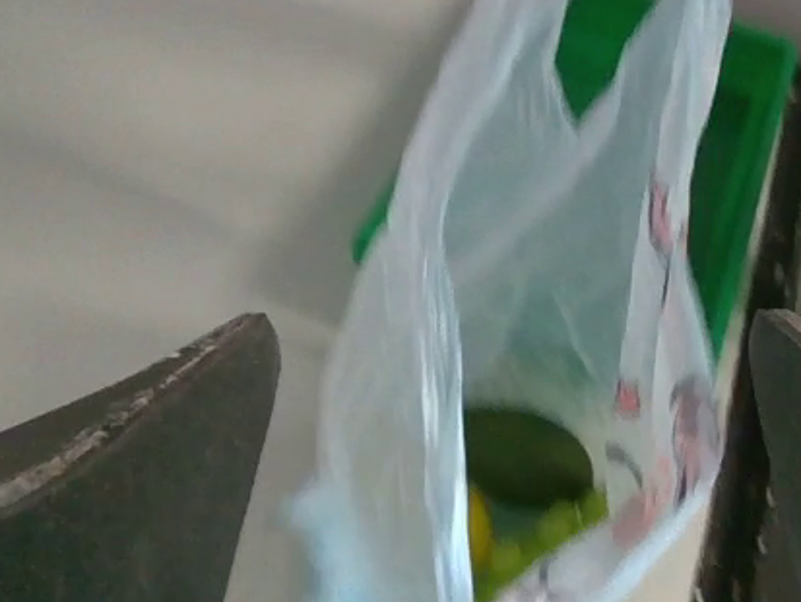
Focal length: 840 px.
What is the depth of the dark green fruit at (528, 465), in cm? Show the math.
Physical size ≈ 5.5 cm
Edge pixels: (528, 412), (528, 507)
Apparent size = 507 - 412 = 95 px
Depth = focal length * physical size / apparent size = 840 * 5.5 / 95 = 48.6 cm
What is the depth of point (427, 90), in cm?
72.6
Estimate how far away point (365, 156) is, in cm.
67.2
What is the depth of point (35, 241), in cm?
58.6
